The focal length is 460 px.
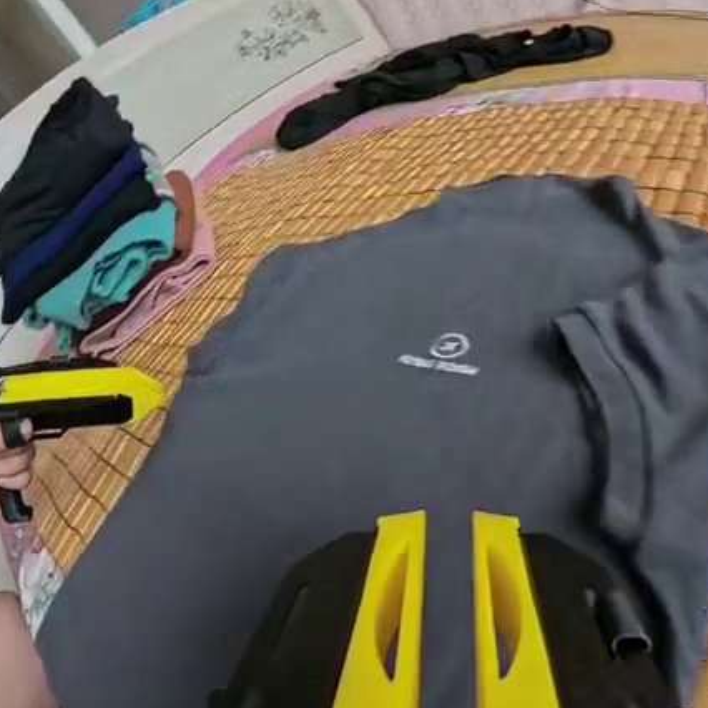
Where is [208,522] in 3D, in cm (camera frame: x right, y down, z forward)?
(-11.2, 11.7, 32.5)

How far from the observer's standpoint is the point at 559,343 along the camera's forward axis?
290mm

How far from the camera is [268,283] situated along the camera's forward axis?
0.53 m

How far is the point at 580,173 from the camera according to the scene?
0.44 meters

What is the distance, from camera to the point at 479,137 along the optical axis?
63.7 cm

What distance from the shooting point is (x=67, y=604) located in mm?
355

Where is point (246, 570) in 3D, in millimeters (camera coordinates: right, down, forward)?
(-74, 134, 277)

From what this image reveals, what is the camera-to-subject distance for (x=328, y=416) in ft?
1.12

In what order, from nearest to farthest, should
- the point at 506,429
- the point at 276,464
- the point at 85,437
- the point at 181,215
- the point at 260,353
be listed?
1. the point at 506,429
2. the point at 276,464
3. the point at 260,353
4. the point at 85,437
5. the point at 181,215

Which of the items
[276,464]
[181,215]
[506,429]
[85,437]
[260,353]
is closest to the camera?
[506,429]

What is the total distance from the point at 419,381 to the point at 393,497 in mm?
92

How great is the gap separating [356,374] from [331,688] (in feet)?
1.00

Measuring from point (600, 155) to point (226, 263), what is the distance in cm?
50.6

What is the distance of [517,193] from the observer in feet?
1.45

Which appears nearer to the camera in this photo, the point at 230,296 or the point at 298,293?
the point at 298,293

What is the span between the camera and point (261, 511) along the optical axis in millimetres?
307

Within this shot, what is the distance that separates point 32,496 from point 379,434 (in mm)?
562

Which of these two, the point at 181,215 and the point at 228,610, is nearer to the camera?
the point at 228,610

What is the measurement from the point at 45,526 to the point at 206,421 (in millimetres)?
285

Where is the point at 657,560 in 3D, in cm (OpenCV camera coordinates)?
(13.1, 8.2, 15.7)

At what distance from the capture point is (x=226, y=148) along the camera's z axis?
1428 mm

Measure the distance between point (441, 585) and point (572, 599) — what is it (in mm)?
151

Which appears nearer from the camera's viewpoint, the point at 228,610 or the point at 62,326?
the point at 228,610
